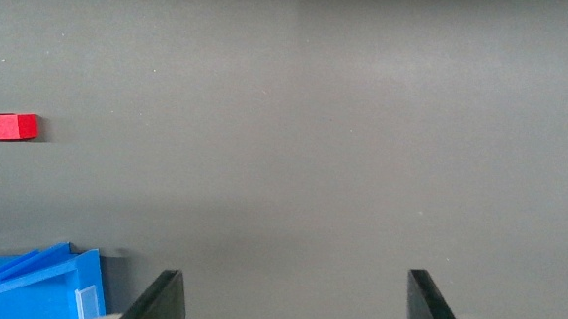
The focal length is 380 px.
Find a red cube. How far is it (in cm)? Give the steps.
Position in the image: (16, 126)
Edges: (17, 114), (17, 140)
Size in pixels = 140 − 114 = 26 px
Real size ≈ 3.8 cm
Depth = focal length × real size ÷ size in pixels = 380 × 3.8 ÷ 26 = 55.5 cm
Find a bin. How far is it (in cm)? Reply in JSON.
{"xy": [39, 301], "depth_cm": 61.6}
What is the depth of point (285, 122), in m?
0.576
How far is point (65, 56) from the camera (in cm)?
57.6
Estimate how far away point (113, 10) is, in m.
0.565
